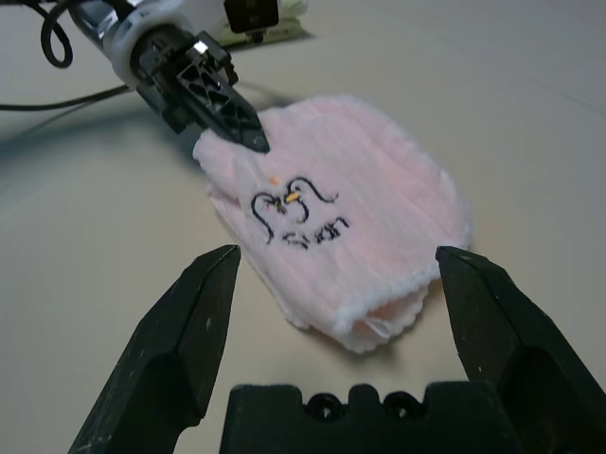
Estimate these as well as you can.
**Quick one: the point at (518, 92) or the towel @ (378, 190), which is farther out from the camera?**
point at (518, 92)

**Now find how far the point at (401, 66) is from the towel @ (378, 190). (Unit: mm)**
287

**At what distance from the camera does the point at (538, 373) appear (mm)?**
76

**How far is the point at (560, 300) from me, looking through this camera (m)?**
0.221

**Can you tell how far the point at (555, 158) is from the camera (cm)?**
32.9

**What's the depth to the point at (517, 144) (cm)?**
34.2

